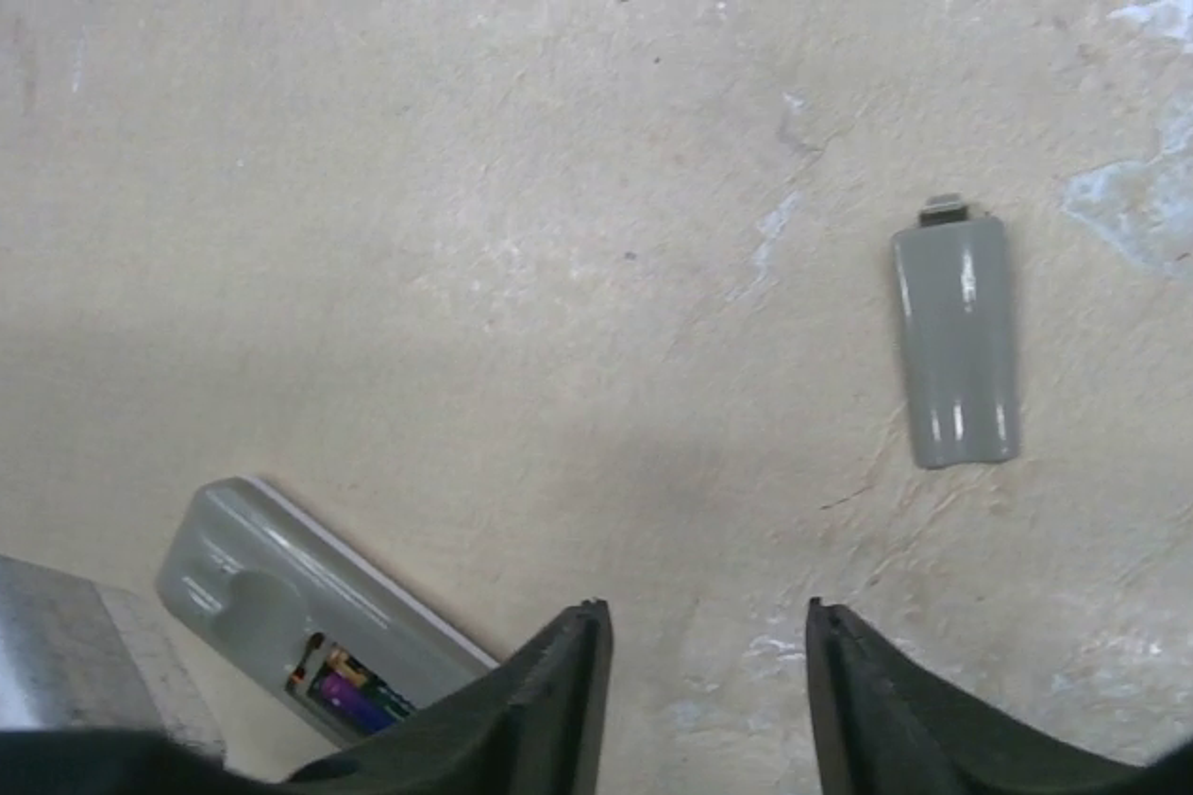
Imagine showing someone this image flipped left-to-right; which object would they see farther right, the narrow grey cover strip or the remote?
the remote

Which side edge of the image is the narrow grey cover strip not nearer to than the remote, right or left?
left

